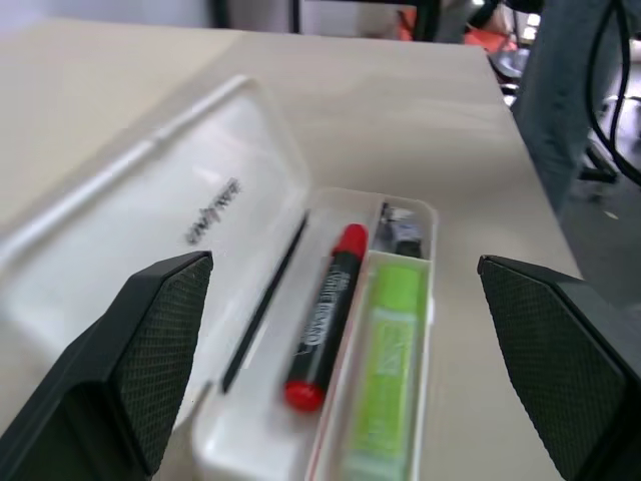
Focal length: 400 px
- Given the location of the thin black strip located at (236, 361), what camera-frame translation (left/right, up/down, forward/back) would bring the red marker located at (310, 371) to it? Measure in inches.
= left by 1.4 / up by 0.0 / forward by 0.5
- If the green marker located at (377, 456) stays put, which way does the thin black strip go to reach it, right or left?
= right
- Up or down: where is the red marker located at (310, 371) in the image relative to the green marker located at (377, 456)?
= up
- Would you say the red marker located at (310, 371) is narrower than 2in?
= yes
